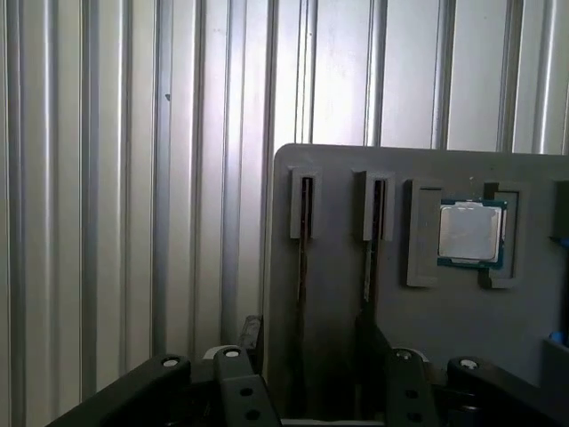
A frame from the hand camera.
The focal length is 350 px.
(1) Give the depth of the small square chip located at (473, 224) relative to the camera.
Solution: around 7 in
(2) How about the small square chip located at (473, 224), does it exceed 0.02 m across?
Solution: yes
